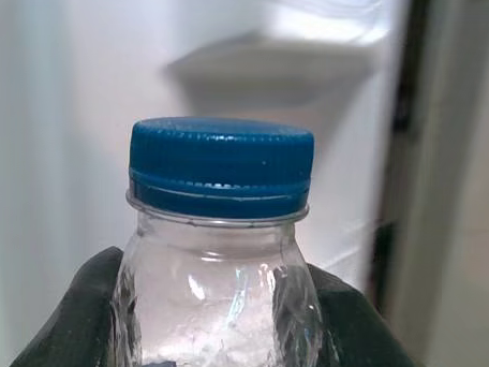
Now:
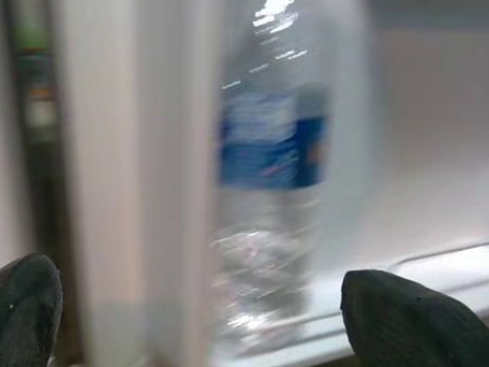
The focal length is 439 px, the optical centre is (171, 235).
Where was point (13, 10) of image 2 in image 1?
out of view
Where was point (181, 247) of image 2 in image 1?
out of view
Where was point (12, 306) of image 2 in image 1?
on the gripper
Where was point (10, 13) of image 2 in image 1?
out of view
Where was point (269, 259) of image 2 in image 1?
out of view
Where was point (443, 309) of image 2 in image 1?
on the gripper
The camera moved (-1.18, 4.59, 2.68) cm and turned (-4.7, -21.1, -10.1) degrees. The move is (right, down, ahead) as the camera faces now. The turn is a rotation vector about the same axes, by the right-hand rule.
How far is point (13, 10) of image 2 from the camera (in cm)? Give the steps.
Match in image 1: out of view, so can't triangulate
Estimated depth ≈ 20.8 cm
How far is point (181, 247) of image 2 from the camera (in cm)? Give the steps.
Match in image 1: out of view, so can't triangulate
Estimated depth ≈ 21.7 cm
